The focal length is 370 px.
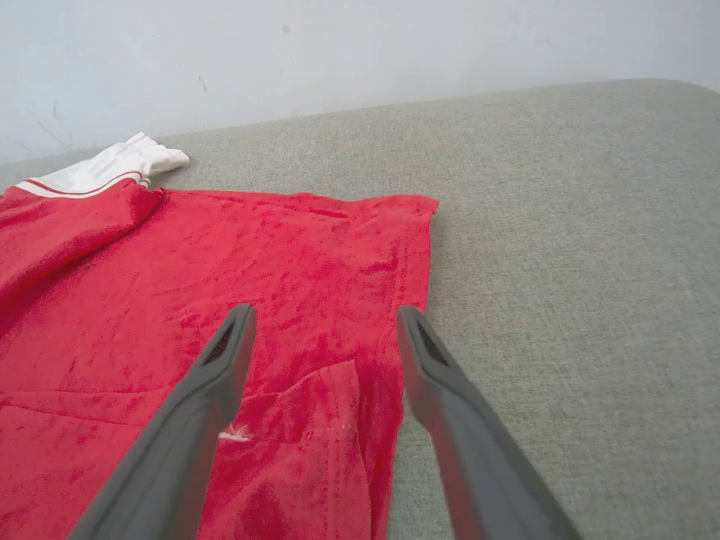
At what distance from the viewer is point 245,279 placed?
0.222m

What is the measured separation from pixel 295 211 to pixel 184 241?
0.080m

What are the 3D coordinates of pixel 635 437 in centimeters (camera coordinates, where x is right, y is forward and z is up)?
(12.0, 16.7, -7.3)

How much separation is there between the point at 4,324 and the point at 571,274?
0.345 m

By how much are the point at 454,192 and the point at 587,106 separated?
0.188m

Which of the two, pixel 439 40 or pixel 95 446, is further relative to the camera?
pixel 439 40

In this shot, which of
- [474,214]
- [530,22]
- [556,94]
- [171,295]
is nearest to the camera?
[171,295]

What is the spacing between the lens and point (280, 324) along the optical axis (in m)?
0.200

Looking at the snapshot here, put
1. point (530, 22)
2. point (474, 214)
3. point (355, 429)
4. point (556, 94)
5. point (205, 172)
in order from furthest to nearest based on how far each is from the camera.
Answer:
point (530, 22) → point (556, 94) → point (205, 172) → point (474, 214) → point (355, 429)

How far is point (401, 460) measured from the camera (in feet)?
0.542

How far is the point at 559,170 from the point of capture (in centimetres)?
27.9

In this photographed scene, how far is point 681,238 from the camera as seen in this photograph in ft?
0.760

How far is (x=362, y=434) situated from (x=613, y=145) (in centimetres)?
29.3

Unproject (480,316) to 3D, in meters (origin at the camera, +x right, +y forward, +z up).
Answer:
(0.064, 0.203, -0.025)

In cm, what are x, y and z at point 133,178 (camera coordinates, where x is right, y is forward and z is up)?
(-18.3, 28.1, 7.5)

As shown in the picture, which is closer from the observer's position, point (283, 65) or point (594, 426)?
point (594, 426)

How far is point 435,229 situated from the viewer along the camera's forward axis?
24.4 centimetres

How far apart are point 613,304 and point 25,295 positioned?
352 mm

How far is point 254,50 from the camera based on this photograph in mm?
445

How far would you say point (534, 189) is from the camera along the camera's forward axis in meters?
0.266

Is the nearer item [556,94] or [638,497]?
[638,497]

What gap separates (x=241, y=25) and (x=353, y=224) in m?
0.347

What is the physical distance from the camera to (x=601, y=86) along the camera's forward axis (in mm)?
378
